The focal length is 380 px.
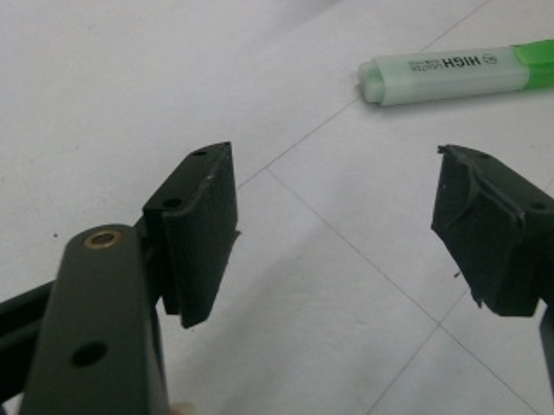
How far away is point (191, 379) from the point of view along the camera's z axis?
0.406 ft

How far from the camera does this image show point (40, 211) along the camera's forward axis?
0.156 meters

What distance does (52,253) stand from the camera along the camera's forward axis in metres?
0.147

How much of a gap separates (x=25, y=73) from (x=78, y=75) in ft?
0.085

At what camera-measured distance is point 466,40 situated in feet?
0.660

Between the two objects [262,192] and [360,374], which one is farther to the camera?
[262,192]

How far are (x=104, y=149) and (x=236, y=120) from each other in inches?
2.29

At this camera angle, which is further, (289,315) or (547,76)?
(547,76)

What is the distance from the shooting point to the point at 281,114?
0.583 feet

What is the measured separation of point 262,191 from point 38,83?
4.91 inches

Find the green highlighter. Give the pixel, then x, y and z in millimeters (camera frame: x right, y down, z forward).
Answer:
(478, 71), at (96, -65, 171)

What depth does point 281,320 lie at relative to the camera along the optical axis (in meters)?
0.132

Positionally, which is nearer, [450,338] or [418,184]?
[450,338]

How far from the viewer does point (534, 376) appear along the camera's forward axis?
4.67 inches

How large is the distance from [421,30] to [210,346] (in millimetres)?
197

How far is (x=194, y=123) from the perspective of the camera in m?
0.176

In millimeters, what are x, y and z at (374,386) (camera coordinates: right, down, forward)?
(32, 59, 120)

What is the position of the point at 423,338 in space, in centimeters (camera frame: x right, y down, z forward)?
(5.1, 4.6, 12.7)
